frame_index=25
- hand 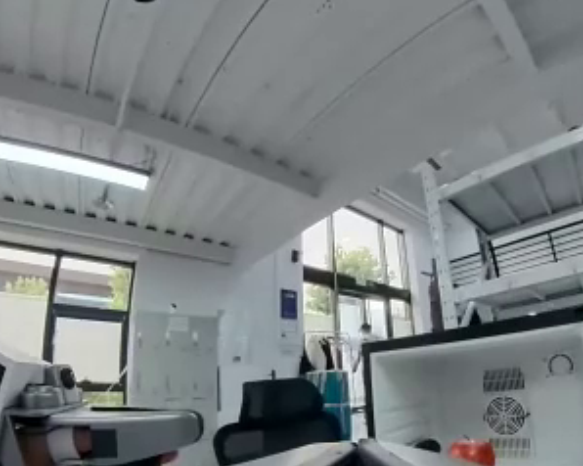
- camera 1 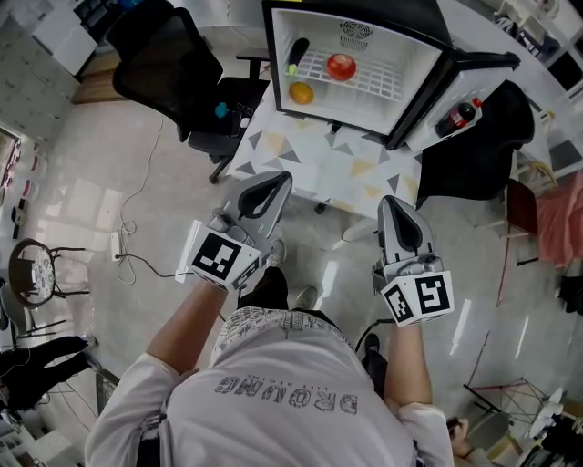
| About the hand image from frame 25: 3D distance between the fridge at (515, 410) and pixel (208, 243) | 3.77 m |
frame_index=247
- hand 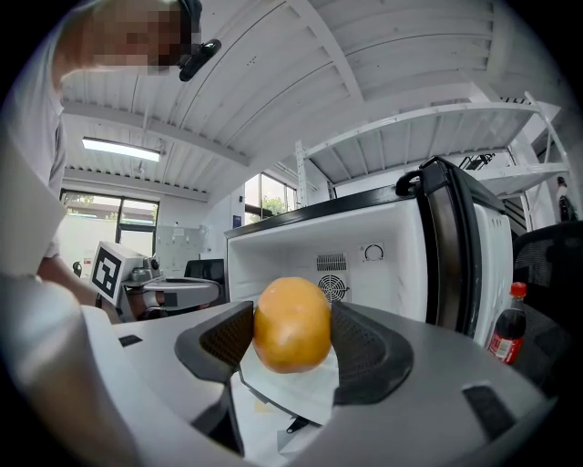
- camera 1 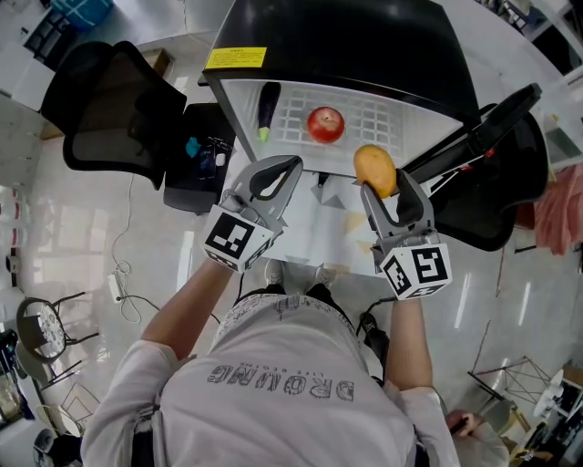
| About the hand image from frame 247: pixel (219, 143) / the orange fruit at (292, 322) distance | 2.43 m |
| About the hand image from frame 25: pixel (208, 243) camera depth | 3.85 m |
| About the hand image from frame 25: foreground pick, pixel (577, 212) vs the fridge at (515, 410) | The fridge at (515, 410) |
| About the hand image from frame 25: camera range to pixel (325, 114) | 2.05 m |
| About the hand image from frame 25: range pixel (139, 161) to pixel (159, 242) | 1.32 m |
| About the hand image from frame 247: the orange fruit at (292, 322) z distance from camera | 0.08 m |
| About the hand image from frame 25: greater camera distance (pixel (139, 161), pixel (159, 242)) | Pixel (159, 242) |
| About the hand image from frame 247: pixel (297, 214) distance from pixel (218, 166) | 2.78 m |
